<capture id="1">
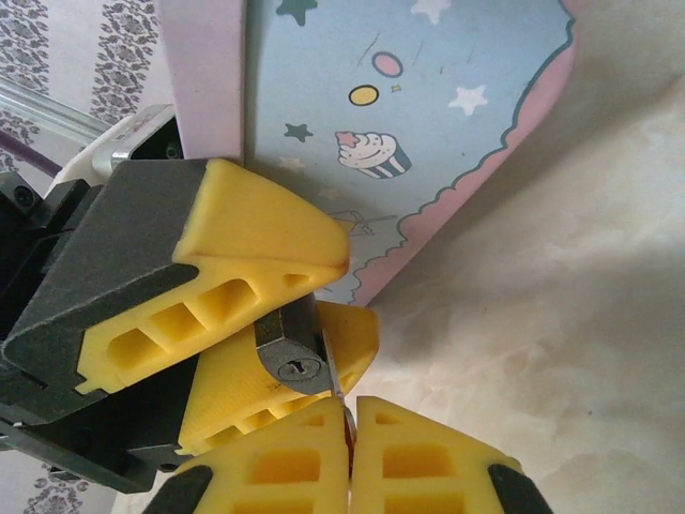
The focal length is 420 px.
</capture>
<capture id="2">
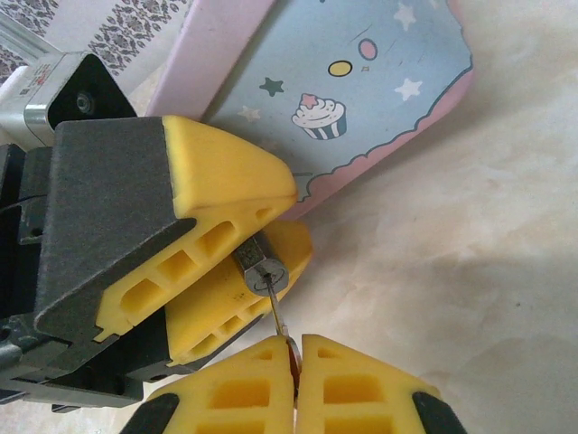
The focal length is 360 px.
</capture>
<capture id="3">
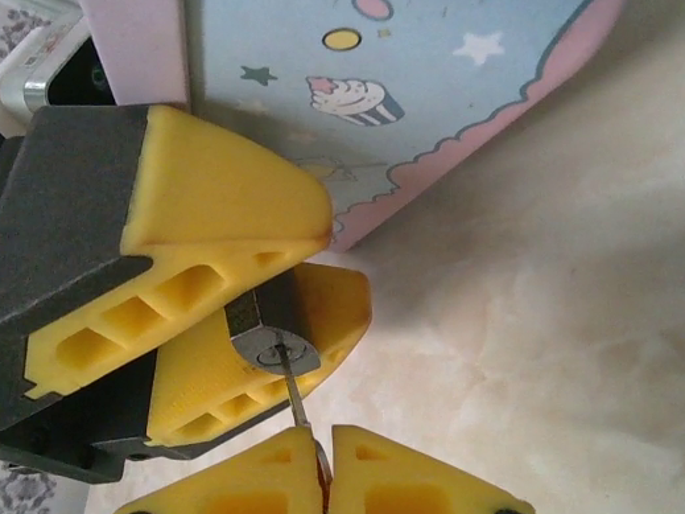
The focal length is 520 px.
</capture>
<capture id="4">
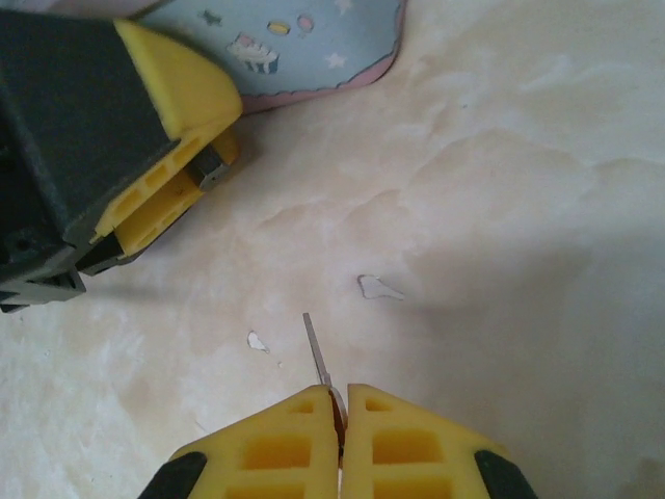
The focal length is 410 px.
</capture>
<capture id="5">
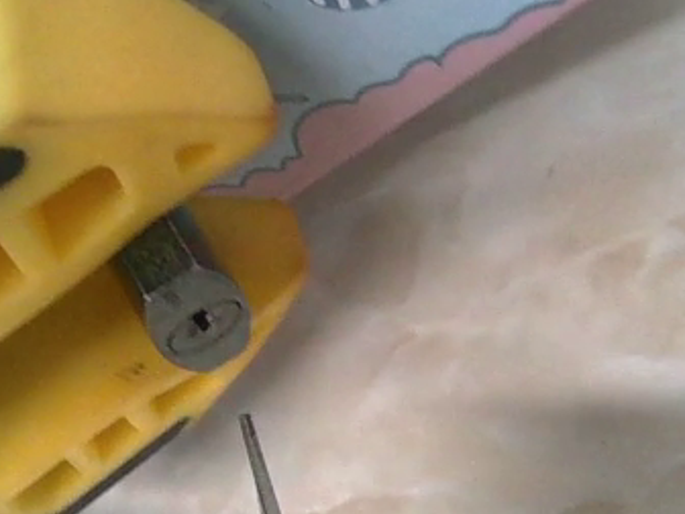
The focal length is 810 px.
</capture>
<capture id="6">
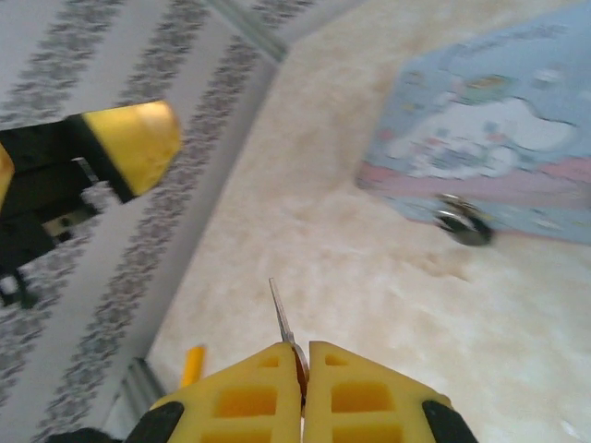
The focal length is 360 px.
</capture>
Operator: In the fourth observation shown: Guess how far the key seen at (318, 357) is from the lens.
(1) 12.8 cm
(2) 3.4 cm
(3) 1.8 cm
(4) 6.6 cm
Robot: 1
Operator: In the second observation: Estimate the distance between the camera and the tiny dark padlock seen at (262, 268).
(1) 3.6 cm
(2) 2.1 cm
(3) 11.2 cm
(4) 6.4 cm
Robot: 3
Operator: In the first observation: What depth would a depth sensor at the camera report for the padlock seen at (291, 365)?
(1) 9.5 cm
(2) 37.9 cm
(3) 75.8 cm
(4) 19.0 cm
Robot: 1
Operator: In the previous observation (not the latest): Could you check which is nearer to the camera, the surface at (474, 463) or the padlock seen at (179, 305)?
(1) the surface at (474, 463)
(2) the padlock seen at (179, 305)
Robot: 2
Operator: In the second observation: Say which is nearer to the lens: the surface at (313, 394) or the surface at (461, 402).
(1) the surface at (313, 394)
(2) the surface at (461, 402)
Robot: 1
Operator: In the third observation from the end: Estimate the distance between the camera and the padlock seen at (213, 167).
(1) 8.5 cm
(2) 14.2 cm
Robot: 2
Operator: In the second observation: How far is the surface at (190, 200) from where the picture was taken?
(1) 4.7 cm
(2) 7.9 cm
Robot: 2
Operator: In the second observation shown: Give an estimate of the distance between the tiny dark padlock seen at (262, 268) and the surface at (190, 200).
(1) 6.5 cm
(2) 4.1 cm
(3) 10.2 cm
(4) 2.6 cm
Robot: 2
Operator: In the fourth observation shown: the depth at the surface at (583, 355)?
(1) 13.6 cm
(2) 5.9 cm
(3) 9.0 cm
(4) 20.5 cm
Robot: 3
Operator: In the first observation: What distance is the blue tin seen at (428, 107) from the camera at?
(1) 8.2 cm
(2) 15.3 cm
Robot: 1
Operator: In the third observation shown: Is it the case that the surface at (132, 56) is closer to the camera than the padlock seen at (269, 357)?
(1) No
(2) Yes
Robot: 2
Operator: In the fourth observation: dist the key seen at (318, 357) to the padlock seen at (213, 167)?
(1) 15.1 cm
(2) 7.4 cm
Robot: 2
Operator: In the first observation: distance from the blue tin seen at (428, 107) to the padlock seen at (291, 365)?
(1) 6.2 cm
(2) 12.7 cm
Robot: 1
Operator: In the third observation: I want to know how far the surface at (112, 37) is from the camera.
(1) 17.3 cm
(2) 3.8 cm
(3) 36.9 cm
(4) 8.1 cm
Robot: 4
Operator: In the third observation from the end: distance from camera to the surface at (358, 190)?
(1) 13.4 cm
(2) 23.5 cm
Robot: 1
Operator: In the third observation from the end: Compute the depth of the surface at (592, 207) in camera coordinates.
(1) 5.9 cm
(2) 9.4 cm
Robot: 2
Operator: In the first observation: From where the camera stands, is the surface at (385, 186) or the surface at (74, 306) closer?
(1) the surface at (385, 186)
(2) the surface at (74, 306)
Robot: 2
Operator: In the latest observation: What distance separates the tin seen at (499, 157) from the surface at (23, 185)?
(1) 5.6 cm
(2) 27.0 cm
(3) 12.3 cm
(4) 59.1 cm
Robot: 2
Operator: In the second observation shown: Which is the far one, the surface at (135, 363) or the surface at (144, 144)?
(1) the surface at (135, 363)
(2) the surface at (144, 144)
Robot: 1
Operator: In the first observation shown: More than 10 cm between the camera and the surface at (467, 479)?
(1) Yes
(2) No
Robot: 2
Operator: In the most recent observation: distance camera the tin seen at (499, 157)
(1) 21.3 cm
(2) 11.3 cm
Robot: 1
